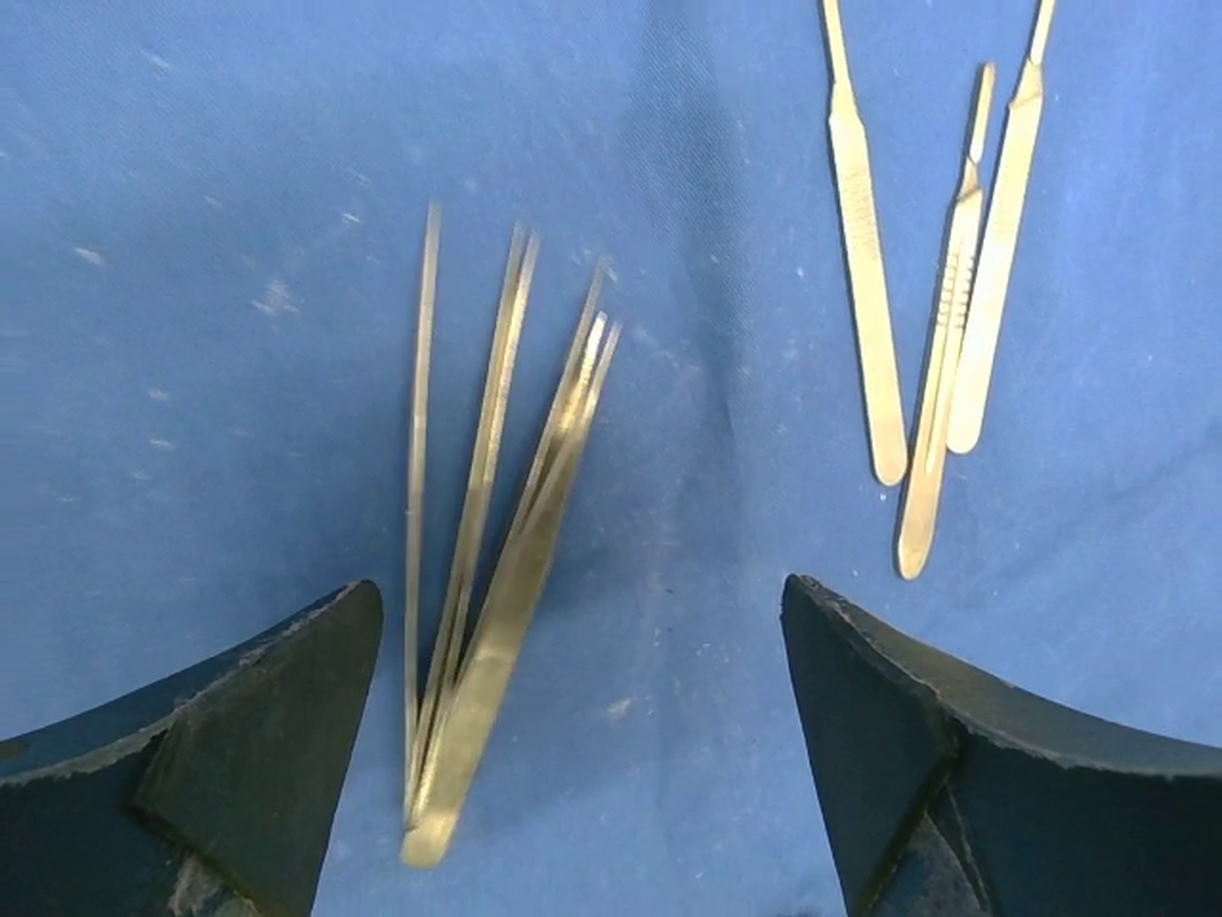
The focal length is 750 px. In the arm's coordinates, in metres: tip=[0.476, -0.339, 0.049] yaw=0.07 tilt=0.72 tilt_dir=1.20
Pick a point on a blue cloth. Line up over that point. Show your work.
Blue cloth: at (222, 167)
Where the gripper would land: (551, 553)
Gap right in the picture ≈ -0.060 m
Gap up in the picture ≈ 0.078 m
Picture right, in the arm's axes = (cos(yaw), sin(yaw)) = (cos(0.07), sin(0.07)) = (0.998, 0.070)
Picture up, in the arm's axes = (-sin(yaw), cos(yaw)) = (-0.070, 0.998)
Move = gap right × picture right + gap up × picture up = -0.060 × (0.998, 0.070) + 0.078 × (-0.070, 0.998) = (-0.065, 0.074) m
Goal = tip + move = (0.476, -0.339) + (-0.065, 0.074) = (0.411, -0.265) m
Length of the move = √((-0.065)² + 0.074²) = 0.098 m
Already lined up (within 0.02 m)? 0.098 ≥ 0.02, so no
